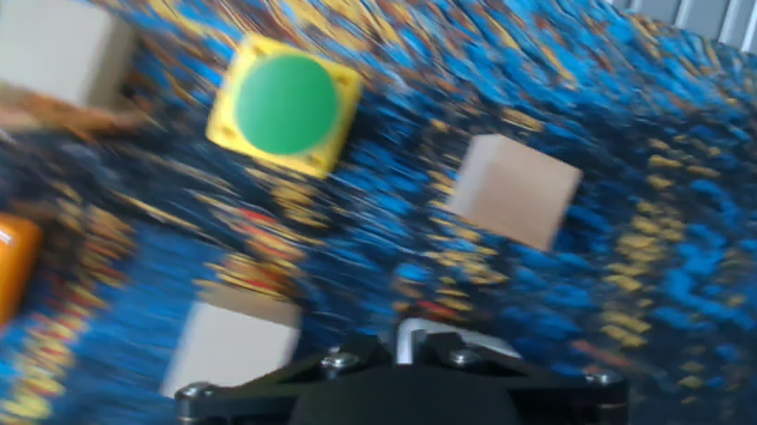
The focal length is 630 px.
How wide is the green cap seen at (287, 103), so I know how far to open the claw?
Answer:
about 2.2 inches
